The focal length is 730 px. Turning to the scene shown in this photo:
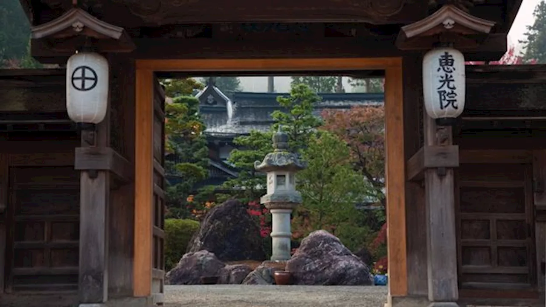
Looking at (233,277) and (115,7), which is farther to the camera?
(233,277)

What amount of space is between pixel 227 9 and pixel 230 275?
12.3m

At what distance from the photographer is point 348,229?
23.9 meters

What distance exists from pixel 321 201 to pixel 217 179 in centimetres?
960

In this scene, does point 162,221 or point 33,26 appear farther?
point 162,221

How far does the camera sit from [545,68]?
366 inches

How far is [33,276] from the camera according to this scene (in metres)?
9.30

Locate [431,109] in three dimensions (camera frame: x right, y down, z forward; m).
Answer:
(1.66, -0.46, 7.66)

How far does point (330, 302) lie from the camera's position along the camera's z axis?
37.9 feet

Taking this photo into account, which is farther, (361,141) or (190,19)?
(361,141)

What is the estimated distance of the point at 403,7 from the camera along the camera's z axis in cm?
845

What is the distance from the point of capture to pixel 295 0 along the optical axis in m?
8.47

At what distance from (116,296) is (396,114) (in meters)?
4.12

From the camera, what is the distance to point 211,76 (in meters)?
9.95

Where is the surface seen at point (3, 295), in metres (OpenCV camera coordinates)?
(-3.39, 1.78, 9.21)

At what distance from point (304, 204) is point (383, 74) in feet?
48.8

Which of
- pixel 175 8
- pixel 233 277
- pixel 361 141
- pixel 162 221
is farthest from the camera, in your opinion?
pixel 361 141

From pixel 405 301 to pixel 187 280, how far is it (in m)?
11.7

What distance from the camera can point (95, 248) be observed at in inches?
300

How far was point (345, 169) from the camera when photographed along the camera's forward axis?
2384 cm

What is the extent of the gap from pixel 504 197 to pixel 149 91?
475cm

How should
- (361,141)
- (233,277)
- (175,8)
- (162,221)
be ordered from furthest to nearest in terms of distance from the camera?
(361,141)
(233,277)
(162,221)
(175,8)

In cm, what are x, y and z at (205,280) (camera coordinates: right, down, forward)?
(-180, 337, 1945)
